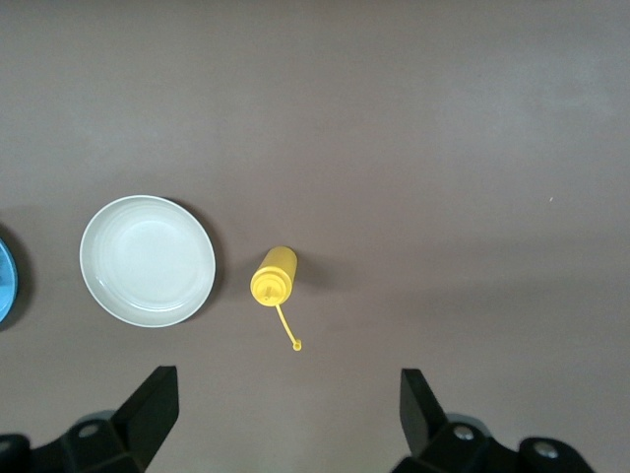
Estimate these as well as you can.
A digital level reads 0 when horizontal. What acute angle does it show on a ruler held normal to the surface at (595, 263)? Approx. 90°.
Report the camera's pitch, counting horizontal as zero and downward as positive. Approx. 80°.
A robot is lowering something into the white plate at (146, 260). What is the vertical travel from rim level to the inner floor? Approx. 1.8 cm.
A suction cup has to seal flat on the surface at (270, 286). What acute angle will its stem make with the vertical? Approx. 12°.
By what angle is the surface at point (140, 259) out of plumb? Approx. 88°.
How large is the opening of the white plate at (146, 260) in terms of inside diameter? Approx. 18.5 cm.
